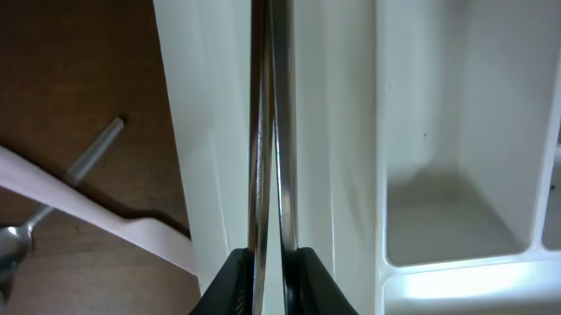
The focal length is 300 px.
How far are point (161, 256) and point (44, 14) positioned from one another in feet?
0.524

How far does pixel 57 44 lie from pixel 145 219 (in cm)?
11.5

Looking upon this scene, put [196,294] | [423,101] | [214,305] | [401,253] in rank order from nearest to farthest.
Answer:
[214,305] < [401,253] < [423,101] < [196,294]

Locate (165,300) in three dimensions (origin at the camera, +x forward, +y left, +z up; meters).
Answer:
(0.212, 0.081, -0.101)

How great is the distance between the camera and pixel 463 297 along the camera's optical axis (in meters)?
0.217

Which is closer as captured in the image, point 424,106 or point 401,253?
point 401,253

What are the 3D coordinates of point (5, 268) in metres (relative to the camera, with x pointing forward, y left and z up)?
(0.198, 0.184, -0.075)

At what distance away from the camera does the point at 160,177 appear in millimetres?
190

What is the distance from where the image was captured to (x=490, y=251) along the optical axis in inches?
6.45

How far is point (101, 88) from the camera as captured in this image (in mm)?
175

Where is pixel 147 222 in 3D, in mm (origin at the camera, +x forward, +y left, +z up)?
(197, 87, -43)

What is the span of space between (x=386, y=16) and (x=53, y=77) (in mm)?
194

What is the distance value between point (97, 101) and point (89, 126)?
1.7 cm

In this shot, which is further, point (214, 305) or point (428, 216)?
point (428, 216)

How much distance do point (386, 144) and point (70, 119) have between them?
7.56 inches

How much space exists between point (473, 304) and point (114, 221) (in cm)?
25.8

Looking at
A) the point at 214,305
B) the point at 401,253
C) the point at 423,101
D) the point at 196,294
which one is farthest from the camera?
the point at 196,294

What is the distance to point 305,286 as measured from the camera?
7.4 centimetres

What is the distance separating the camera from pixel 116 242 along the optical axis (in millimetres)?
199

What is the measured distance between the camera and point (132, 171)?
0.188 meters

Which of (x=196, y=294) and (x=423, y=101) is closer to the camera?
(x=423, y=101)

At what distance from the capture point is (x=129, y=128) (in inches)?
7.14

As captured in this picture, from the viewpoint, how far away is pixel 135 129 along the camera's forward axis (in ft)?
0.596
